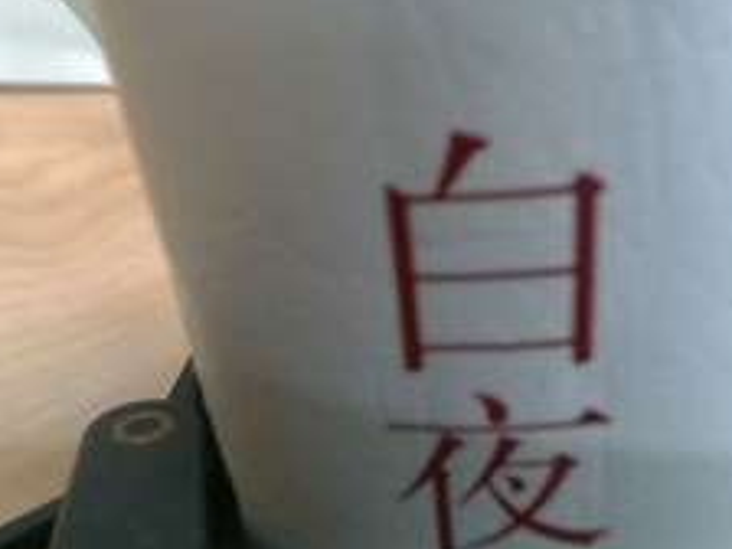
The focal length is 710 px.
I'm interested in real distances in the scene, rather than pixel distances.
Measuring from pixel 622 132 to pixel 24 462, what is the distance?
166 mm

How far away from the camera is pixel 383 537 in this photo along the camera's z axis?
6.0cm

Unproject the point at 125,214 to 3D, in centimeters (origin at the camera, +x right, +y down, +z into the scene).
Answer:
(-8.5, -2.1, 25.2)

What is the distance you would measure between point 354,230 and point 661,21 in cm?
2.2

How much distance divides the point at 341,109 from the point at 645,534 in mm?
43

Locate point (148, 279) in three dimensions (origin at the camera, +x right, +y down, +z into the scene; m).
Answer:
(-0.072, 0.002, 0.238)

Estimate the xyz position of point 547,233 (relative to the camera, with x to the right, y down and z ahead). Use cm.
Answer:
(1.2, -0.3, 4.6)

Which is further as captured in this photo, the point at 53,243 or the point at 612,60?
the point at 53,243

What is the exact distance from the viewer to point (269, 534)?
6.8 centimetres

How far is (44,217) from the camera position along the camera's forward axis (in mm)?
222

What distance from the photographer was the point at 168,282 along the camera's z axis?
244 mm

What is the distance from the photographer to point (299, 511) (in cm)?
6.3

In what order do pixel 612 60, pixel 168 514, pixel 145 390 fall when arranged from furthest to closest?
pixel 145 390
pixel 168 514
pixel 612 60

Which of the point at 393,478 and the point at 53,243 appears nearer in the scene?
the point at 393,478

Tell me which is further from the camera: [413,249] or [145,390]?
[145,390]

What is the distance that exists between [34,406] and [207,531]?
13.6 centimetres

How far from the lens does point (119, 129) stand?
28.1 centimetres

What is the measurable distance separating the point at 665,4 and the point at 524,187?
0.013 meters

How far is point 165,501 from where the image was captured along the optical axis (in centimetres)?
6.5

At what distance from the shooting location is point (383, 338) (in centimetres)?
5.2

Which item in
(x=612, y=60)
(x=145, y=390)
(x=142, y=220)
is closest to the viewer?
(x=612, y=60)

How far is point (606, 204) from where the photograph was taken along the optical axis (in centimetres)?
4.5

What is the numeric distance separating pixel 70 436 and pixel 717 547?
0.529 ft
